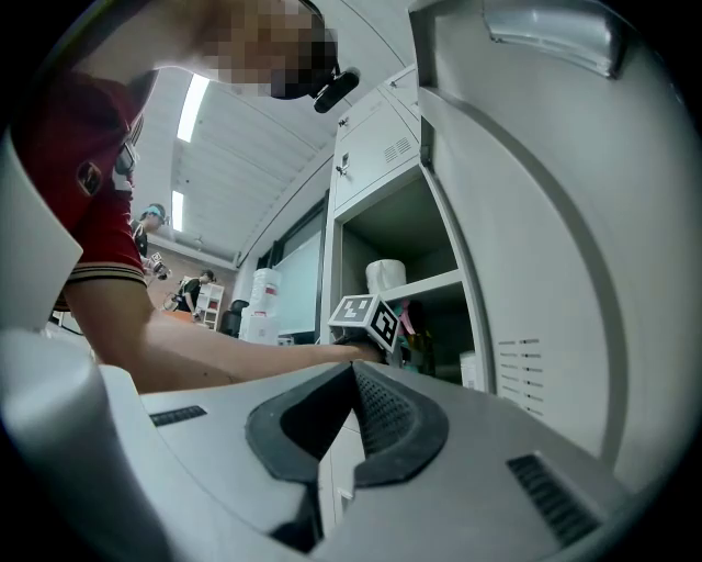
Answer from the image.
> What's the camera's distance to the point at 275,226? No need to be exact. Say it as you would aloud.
two hundred eighty-five centimetres
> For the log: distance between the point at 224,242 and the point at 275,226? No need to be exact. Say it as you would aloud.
one hundred seventy-four centimetres
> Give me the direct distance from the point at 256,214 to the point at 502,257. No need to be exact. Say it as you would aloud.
three hundred fifty-three centimetres
